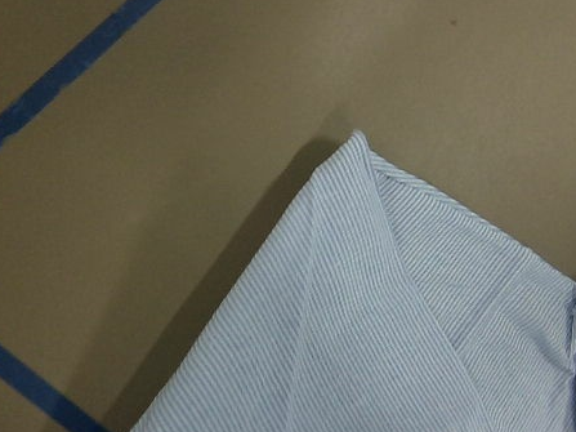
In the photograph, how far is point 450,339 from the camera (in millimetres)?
332

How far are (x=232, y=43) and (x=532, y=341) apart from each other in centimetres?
24.3

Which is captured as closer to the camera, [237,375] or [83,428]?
[83,428]

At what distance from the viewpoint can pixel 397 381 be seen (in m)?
0.318

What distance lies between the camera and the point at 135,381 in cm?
26.9

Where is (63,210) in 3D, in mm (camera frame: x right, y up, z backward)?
(-97, 2, -260)

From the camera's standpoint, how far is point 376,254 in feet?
1.044

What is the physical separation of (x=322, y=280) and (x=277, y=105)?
91 mm

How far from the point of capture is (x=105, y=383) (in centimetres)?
26.4

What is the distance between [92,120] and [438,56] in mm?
192

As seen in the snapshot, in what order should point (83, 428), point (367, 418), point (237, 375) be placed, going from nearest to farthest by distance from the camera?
point (83, 428)
point (237, 375)
point (367, 418)

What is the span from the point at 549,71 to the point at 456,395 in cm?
20.4

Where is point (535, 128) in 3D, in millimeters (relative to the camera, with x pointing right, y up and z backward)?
(150, 53, -363)

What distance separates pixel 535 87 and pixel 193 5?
0.211 meters

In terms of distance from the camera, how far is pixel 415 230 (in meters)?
0.328

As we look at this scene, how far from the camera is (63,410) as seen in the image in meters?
0.257

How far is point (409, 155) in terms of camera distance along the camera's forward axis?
12.93 inches

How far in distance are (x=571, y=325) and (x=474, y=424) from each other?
0.091 meters

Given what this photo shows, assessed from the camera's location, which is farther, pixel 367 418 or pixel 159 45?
pixel 367 418

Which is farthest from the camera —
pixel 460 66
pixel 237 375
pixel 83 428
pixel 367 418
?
pixel 460 66

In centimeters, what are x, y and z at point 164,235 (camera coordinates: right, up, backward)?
(-5.7, -0.9, -27.6)

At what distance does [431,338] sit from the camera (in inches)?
12.88

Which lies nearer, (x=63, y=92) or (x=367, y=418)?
(x=63, y=92)
